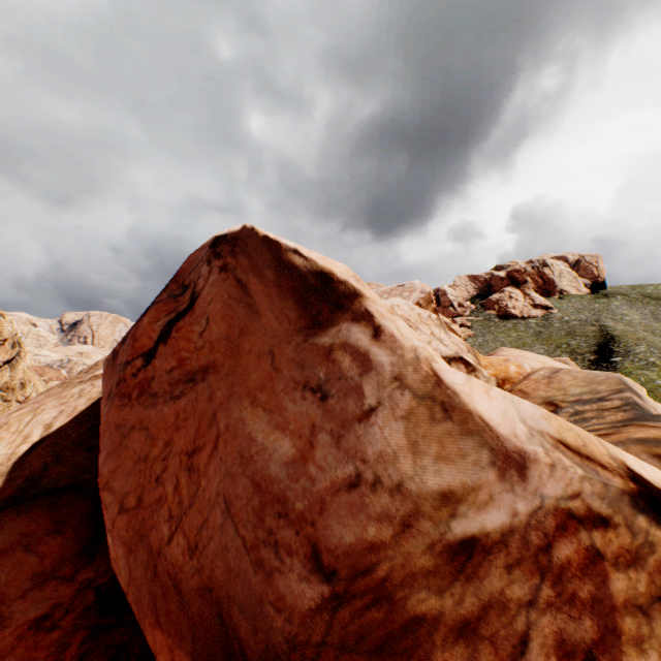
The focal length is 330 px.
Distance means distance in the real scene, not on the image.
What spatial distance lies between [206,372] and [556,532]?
5.70 meters

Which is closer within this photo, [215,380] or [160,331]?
[215,380]

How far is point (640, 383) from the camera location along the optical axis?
4294 cm

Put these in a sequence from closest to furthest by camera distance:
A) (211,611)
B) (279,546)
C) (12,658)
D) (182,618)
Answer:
(279,546) < (211,611) < (182,618) < (12,658)

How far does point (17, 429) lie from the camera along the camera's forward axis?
33.4 feet

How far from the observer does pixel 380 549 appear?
3982 mm

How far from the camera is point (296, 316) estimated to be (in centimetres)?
553

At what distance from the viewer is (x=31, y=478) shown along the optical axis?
8586mm

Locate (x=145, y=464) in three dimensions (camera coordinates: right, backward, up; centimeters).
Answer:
(-377, -672, -272)

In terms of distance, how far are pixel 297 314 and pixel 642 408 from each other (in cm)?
1316

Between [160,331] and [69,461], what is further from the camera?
[69,461]

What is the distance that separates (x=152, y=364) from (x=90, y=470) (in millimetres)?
4339

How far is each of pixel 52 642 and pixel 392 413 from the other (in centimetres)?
972

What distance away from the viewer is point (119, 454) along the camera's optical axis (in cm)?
709

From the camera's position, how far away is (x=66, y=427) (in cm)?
998

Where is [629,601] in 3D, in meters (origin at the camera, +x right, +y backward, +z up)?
(3.40, -3.76, -3.08)

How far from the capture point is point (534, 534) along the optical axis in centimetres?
382

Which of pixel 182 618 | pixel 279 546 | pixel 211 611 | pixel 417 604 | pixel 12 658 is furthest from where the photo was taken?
pixel 12 658

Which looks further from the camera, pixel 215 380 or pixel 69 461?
pixel 69 461

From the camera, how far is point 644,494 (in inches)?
156

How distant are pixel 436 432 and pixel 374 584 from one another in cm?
192

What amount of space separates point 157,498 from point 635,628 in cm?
733

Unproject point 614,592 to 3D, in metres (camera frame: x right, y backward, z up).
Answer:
(3.23, -3.77, -2.99)
